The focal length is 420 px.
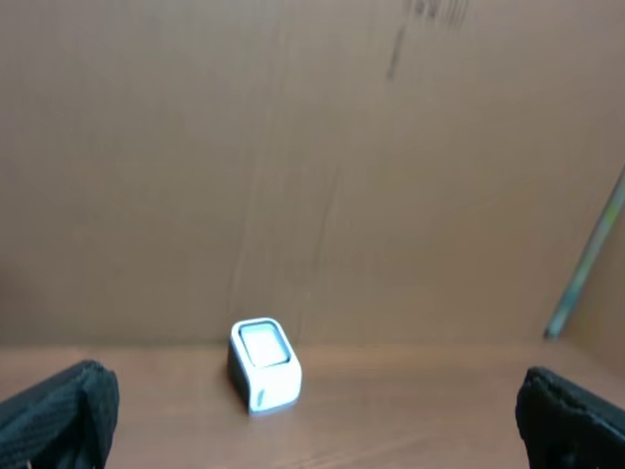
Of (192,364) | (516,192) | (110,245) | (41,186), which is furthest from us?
(516,192)

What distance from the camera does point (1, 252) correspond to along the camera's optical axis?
604 millimetres

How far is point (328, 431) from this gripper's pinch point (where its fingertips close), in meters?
0.599

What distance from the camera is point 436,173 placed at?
30.66 inches

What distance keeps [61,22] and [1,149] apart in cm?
18.4

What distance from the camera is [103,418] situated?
0.094m

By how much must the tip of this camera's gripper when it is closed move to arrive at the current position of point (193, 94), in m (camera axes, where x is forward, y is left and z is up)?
(0.507, 0.169, 0.234)

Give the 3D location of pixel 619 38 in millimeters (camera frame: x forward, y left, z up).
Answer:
(788, -576, 368)

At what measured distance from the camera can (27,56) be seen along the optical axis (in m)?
0.526

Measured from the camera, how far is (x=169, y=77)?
1.919 feet

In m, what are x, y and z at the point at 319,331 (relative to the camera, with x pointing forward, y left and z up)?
(0.835, -0.014, -0.191)

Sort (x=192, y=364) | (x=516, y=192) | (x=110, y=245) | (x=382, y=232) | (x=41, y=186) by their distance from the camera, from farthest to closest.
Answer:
(x=516, y=192), (x=382, y=232), (x=192, y=364), (x=110, y=245), (x=41, y=186)

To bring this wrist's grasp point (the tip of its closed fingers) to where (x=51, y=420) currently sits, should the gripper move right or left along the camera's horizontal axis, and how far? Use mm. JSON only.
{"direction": "left", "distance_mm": 46}

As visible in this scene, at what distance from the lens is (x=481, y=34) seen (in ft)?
2.302

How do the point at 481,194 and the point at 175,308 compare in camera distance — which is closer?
the point at 175,308

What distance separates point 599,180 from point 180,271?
2.907ft

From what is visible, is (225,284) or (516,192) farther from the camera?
(516,192)

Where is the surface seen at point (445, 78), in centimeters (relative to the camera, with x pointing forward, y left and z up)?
(71.3, -22.5, 26.3)

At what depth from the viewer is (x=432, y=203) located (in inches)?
31.53

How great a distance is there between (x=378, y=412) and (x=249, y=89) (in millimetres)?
550

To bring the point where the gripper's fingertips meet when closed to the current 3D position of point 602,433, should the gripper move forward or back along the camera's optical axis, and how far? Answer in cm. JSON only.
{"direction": "back", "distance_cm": 2.6}

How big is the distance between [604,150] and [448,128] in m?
0.398

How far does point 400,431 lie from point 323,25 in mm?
632

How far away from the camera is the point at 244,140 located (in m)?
0.649

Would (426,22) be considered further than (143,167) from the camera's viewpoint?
Yes

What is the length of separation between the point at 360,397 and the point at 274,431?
0.175 meters

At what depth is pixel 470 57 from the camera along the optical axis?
0.712 m
